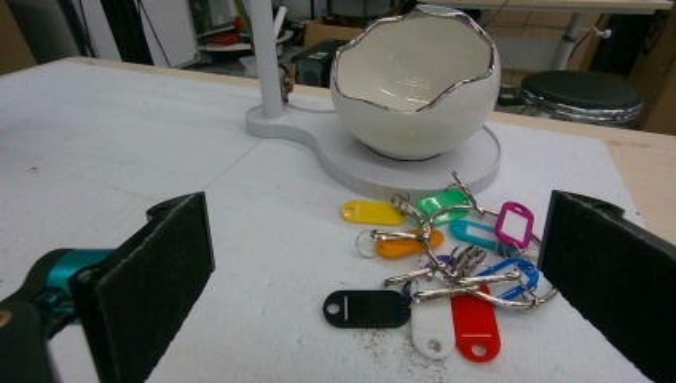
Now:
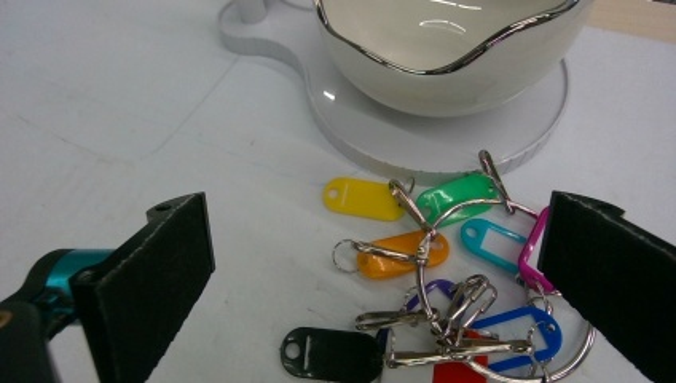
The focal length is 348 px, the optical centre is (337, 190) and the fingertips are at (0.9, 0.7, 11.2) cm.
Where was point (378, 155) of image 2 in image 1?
[380, 181]
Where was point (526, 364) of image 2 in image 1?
[519, 294]
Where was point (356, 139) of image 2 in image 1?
[362, 174]
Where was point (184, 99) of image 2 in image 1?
[219, 163]
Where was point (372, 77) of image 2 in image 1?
[376, 121]
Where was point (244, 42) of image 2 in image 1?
[267, 128]
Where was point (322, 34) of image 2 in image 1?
[338, 101]
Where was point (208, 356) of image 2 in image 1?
[257, 321]
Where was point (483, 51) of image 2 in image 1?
[447, 94]
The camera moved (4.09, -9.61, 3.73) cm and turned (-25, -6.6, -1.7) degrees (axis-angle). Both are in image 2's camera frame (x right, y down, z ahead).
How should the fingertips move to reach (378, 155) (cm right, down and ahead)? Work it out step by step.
In image 1: (380, 181)
Lens distortion: small
With the camera's turn undone = (380, 181) rotated by (25, 6.6, 1.7) degrees = (433, 16)
Parallax in y = 16 - 155 = -139 px
Pixels from centre = 16 - 190 = -174 px
Depth = (focal length * move down - pixels from centre * move ahead) / parallax = (348 * (-9.61) - (-174) * 3.73) / (-139) = (-3344.28 - (-649.02)) / (-139) = -2695.26 / (-139) = 19.4 cm
Right of the camera = (x - centre x) * depth / focal length = (378 - 337) * 19.4 / 348 = 2.3 cm
Down from the camera = (y - centre y) * depth / focal length = (155 - 190) * 19.4 / 348 = -2.0 cm
From the fingertips = (right, down, depth) - fingertips = (2.3, -2.0, 19.4) - (0.9, 0.7, 11.2) = (1.4, -2.7, 8.2) cm
Is that point where the fingertips would close? no
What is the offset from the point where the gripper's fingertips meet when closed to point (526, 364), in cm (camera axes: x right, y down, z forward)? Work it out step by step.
In image 1: (519, 294)
Lens distortion: small
With the camera's turn undone = (519, 294) rotated by (25, 6.6, 1.7) degrees = (565, 147)
Parallax in y = 147 - 364 = -217 px
Pixels from centre = 147 - 190 = -43 px
Depth = (focal length * move down - pixels from centre * move ahead) / parallax = (348 * (-9.61) - (-43) * 3.73) / (-217) = (-3344.28 - (-160.39)) / (-217) = -3183.89 / (-217) = 14.7 cm
Right of the camera = (x - centre x) * depth / focal length = (526 - 337) * 14.7 / 348 = 8.0 cm
Down from the camera = (y - centre y) * depth / focal length = (364 - 190) * 14.7 / 348 = 7.3 cm
From the fingertips = (right, down, depth) - fingertips = (8.0, 7.3, 14.7) - (0.9, 0.7, 11.2) = (7.1, 6.6, 3.5) cm
Is that point where the fingertips would close? no
